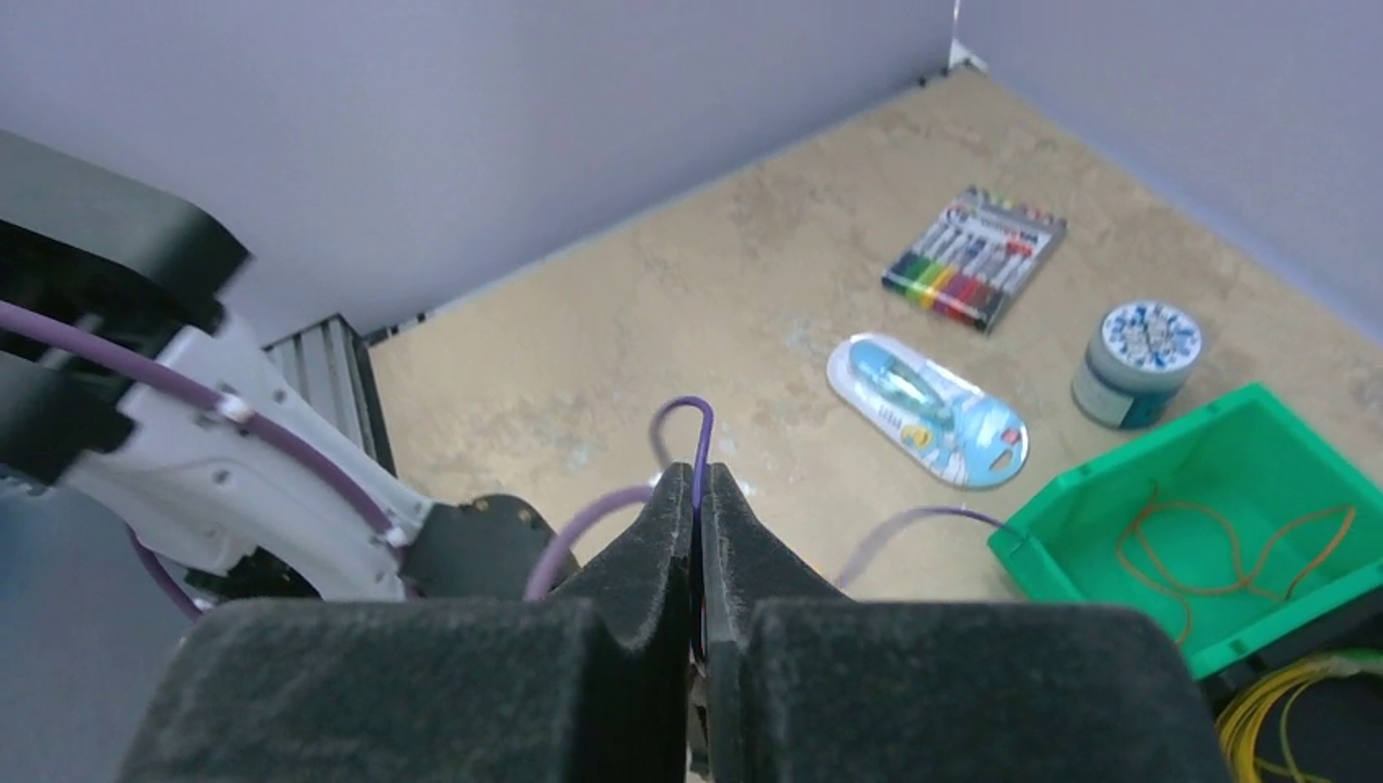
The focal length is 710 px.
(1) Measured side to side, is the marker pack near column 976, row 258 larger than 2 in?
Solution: yes
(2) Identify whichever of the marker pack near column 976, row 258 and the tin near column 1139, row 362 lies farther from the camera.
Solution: As for the marker pack near column 976, row 258 and the tin near column 1139, row 362, the farther away is the marker pack.
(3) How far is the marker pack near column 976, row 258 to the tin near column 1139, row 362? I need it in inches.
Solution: The distance separating the marker pack near column 976, row 258 and the tin near column 1139, row 362 is roughly 7.2 in.
